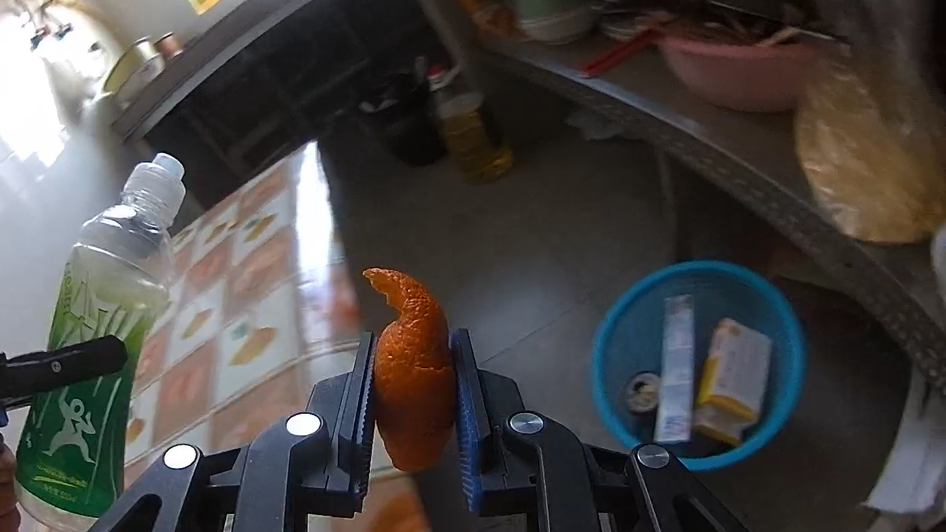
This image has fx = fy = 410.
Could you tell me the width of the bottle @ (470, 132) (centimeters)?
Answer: 14.5 cm.
